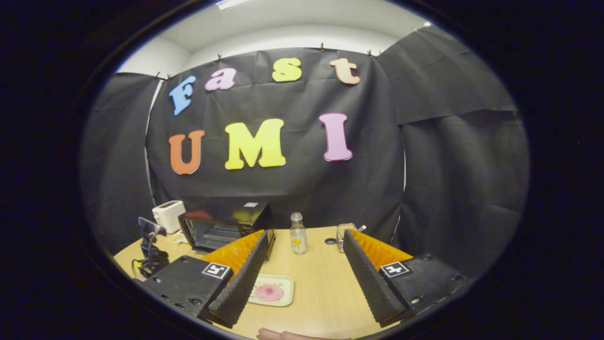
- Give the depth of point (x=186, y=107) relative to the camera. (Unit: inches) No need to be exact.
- approximately 28 inches
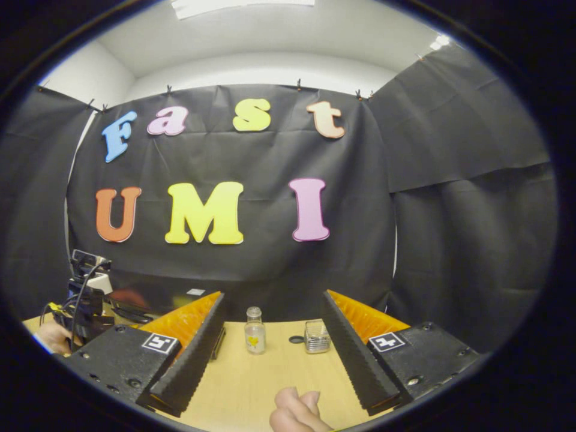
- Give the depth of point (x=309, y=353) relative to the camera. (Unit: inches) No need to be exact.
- approximately 18 inches
